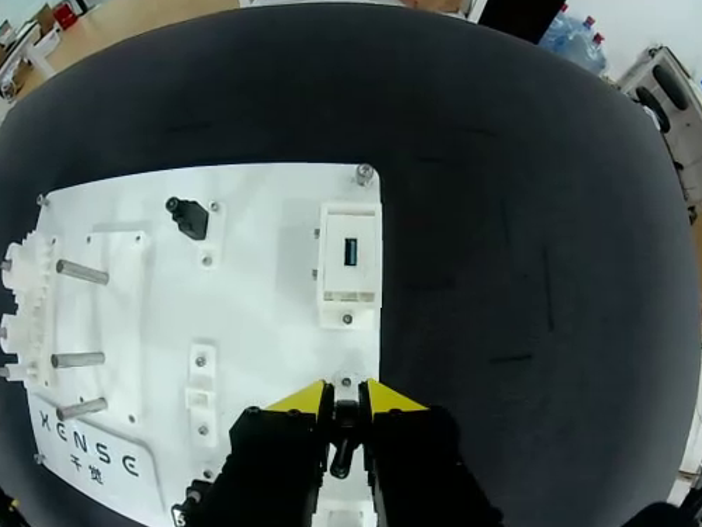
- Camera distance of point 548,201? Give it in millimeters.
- It's about 177 millimetres away.
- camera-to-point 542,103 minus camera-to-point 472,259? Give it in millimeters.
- That's about 27 millimetres.
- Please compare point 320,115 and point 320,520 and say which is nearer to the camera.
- The nearer one is point 320,520.
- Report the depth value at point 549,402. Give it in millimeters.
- Depth: 148 millimetres.
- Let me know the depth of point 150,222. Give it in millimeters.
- 150 millimetres or so.
